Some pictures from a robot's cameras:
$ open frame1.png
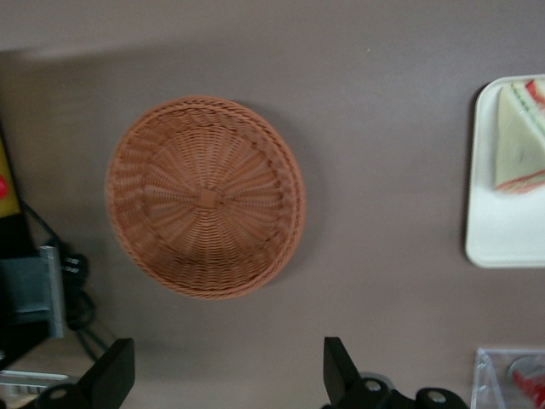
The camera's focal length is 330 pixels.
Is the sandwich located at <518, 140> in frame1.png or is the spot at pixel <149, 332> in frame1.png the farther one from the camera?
spot at pixel <149, 332> in frame1.png
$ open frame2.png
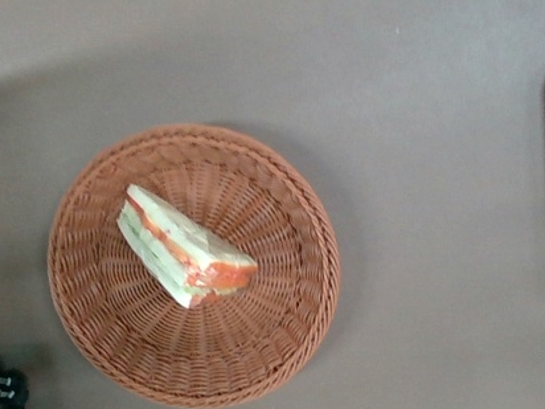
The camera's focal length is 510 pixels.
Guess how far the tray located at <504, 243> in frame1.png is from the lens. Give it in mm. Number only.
483
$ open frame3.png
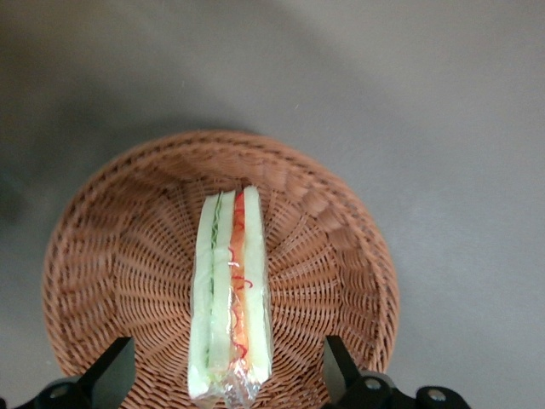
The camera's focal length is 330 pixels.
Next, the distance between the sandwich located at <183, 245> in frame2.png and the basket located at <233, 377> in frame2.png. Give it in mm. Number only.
174
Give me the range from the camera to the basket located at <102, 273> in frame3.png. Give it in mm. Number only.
291
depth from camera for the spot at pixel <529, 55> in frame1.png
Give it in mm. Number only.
436
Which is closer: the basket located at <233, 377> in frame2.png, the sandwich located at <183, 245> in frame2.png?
sandwich
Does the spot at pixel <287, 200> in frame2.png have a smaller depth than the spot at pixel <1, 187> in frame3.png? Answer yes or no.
No
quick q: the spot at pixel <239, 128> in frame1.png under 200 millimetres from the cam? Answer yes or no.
No
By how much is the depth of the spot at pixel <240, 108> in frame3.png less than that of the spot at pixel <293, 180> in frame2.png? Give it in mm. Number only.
209
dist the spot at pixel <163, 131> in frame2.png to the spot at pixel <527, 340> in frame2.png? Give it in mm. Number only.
451
